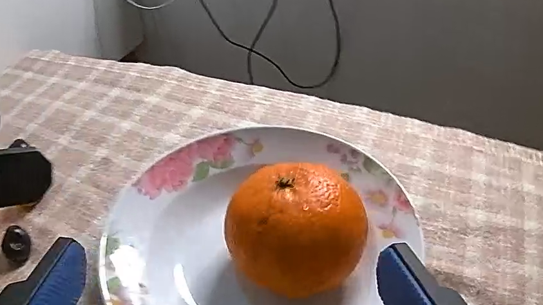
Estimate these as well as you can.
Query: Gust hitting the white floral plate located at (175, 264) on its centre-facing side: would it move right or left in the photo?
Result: left
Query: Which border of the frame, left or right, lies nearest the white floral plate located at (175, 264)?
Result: left
